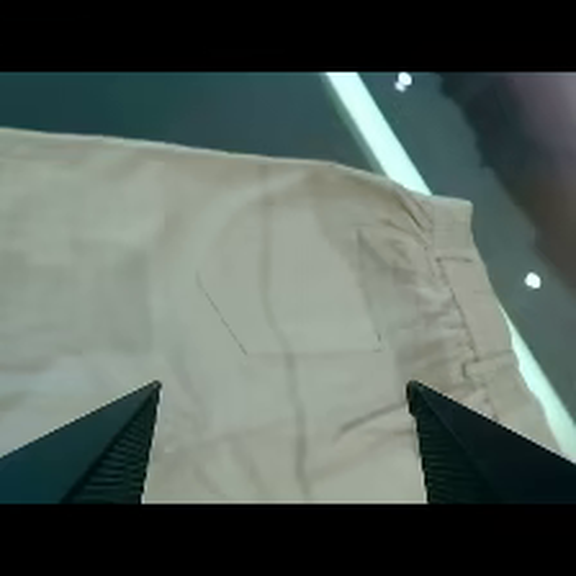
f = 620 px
Input: Work out how far point (x=150, y=258) is from point (x=186, y=114).
a: 12cm b: 8cm c: 18cm
Output: a: 12cm
Input: Tell me if point (x=186, y=114) is beyond 30cm from the camera.
a: No b: Yes
Output: b: Yes
Input: Straight-line distance, point (x=543, y=209) to point (x=533, y=106)?
a: 5cm b: 11cm
Output: b: 11cm
